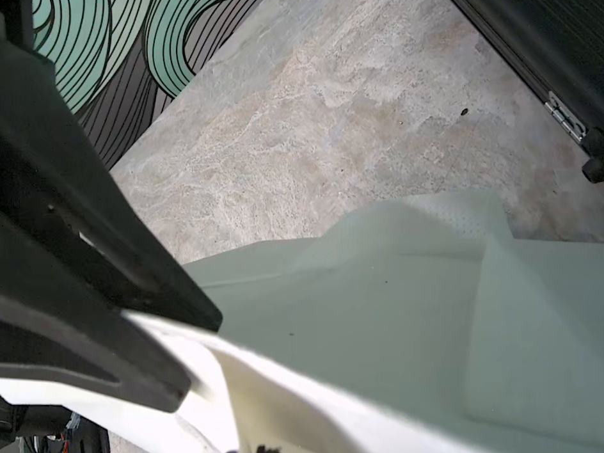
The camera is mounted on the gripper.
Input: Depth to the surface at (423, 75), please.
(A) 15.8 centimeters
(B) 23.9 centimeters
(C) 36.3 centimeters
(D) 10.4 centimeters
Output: C
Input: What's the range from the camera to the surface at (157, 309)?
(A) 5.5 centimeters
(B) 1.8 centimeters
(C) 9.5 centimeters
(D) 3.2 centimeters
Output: C
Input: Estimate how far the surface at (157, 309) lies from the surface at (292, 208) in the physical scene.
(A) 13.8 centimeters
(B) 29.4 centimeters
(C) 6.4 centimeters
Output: B
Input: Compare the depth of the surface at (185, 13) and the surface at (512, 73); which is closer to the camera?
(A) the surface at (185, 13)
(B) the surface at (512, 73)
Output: B
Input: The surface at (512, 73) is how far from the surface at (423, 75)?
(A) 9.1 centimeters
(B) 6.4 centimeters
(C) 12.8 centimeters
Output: B
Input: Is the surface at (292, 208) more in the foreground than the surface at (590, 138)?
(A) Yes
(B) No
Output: B
